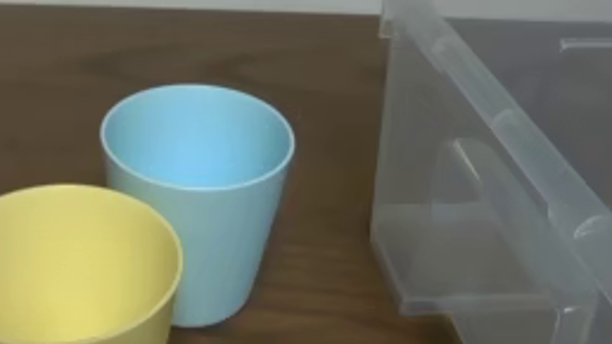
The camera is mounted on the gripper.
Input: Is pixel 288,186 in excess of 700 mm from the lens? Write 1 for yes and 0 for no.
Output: 0
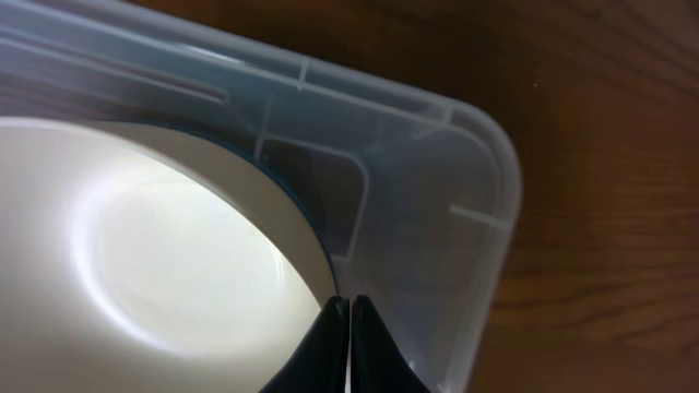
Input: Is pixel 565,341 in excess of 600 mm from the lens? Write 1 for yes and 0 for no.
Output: 0
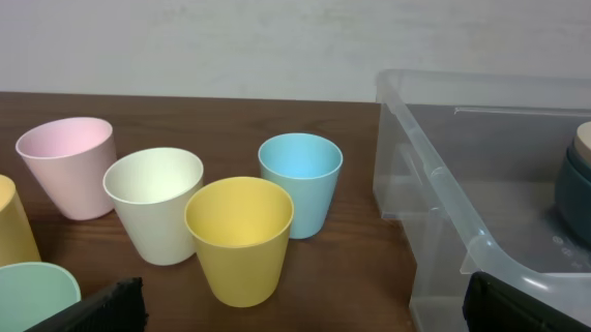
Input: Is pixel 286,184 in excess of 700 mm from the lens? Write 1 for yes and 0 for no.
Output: 0
